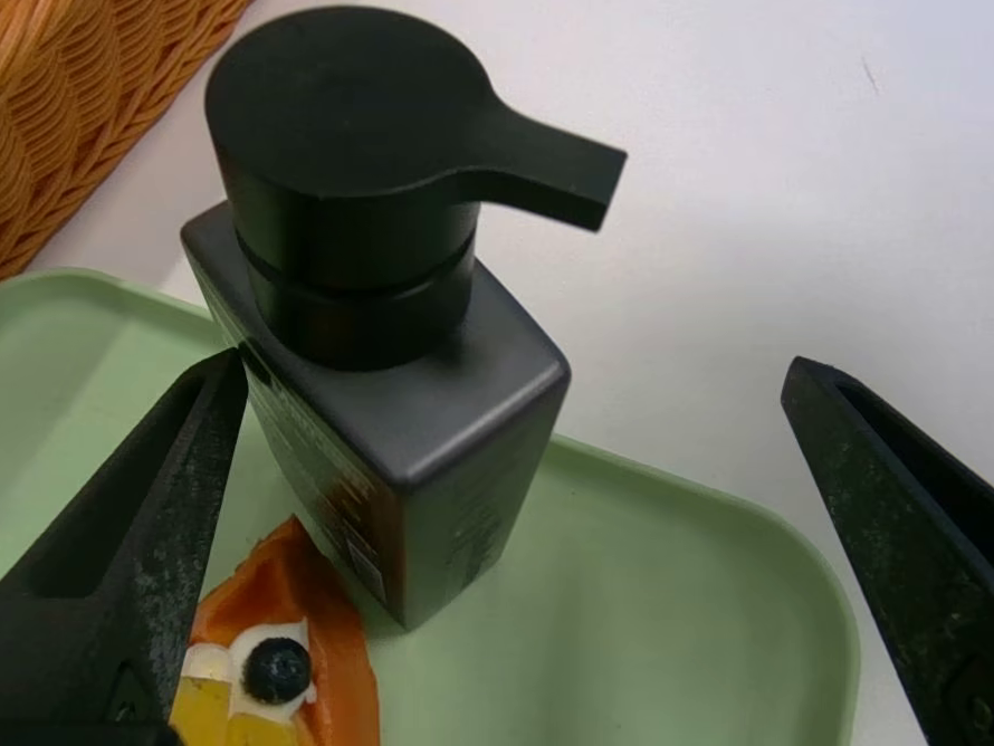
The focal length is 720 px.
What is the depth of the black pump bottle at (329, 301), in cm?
10.5
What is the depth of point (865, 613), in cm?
18.9
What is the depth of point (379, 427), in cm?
9.6
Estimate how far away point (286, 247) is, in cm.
7.6
